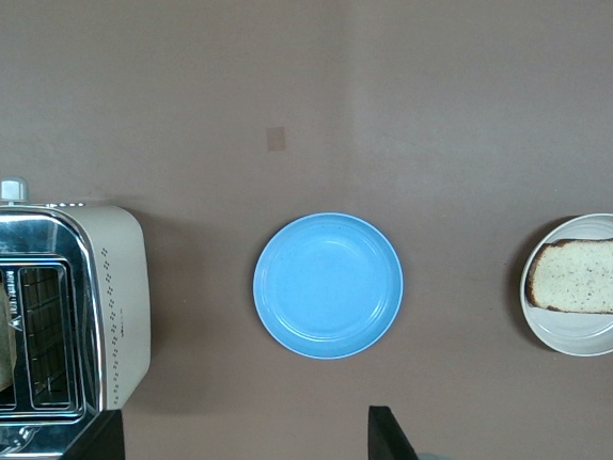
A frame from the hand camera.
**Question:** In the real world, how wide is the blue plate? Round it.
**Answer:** It's about 8 in across.

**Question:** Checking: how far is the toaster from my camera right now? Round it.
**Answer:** 15 in, roughly.

